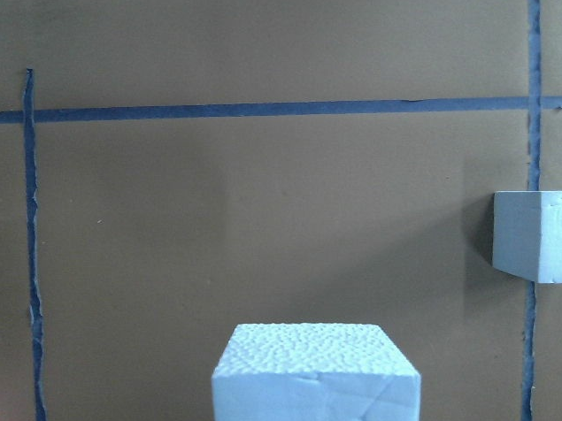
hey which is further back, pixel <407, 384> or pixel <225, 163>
pixel <225, 163>
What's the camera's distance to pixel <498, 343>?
Depth: 33.4cm.
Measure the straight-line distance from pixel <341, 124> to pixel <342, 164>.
Just about 3.1cm.
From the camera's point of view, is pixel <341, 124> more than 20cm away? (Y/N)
Y.
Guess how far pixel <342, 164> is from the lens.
Depth: 32.7cm.
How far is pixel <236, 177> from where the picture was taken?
32.8cm or so.
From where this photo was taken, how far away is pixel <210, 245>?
That's 33.0cm.
